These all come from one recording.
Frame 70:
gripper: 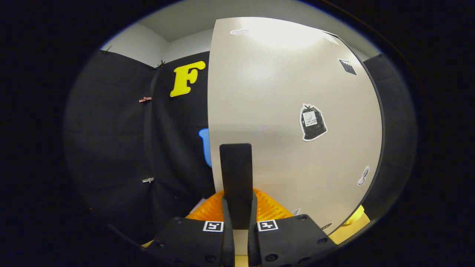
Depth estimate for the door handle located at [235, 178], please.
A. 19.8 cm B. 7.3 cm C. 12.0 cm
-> C
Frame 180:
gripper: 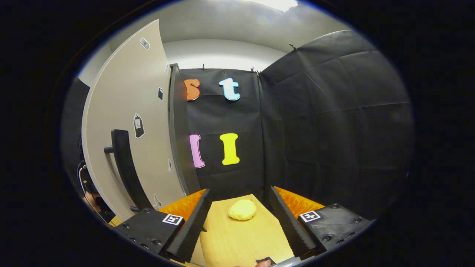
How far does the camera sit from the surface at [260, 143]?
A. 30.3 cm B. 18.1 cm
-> A
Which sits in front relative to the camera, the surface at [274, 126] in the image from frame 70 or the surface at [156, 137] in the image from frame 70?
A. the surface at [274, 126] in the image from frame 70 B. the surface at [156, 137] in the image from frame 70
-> A
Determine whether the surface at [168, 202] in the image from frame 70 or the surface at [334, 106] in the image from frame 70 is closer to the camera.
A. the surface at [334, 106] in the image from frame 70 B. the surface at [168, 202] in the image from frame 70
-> A
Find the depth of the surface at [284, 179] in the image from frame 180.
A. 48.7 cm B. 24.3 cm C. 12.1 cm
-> B
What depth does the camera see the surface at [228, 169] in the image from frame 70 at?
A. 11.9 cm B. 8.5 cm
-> A
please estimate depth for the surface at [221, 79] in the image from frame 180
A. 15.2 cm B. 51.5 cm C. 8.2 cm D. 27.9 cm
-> D
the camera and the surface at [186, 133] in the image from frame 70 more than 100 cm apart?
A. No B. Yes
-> A
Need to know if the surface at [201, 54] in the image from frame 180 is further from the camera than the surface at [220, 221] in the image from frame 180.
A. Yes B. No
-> A
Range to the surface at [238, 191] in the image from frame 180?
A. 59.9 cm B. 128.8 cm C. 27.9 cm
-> C
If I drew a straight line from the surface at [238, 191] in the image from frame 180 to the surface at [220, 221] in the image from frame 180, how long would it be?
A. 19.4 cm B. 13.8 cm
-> B
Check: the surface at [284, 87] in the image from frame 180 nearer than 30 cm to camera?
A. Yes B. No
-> A
